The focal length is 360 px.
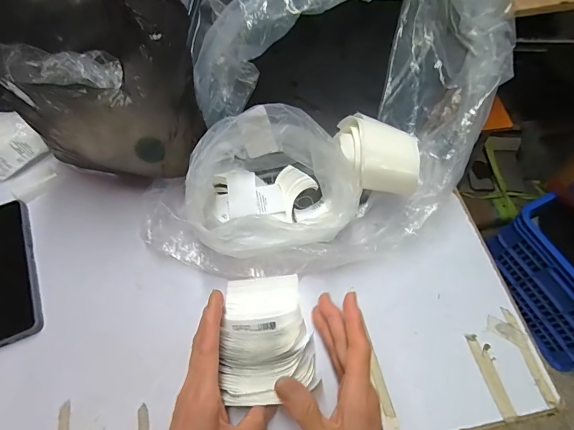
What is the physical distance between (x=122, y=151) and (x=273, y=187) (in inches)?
6.27

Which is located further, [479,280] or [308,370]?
[479,280]

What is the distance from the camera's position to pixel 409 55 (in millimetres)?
415

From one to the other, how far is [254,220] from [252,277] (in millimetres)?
77

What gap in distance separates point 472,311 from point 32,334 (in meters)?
0.448

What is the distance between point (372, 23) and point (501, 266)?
35.86 inches

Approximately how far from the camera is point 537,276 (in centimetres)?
99.5

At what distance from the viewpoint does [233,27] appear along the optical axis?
41.1 centimetres

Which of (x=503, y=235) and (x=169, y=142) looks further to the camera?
(x=503, y=235)

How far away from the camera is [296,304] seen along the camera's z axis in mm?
376

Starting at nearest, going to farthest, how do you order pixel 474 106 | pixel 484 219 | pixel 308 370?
pixel 308 370, pixel 474 106, pixel 484 219

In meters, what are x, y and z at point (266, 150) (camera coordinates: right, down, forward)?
(-0.021, -0.065, 0.365)

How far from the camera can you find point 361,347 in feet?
0.963

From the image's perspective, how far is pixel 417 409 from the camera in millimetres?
347

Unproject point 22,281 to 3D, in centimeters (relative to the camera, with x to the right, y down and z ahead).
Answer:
(-28.1, 7.1, 37.8)

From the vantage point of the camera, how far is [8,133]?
0.431 metres

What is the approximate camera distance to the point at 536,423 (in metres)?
0.974

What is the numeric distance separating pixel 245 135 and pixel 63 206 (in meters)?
0.250

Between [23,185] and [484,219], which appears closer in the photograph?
[23,185]

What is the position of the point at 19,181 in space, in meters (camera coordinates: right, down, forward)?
(-0.335, -0.042, 0.445)

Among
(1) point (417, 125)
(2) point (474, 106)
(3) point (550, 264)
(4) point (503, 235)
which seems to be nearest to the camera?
(2) point (474, 106)

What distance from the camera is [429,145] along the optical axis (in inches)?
16.92

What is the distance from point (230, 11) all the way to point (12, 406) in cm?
47.9
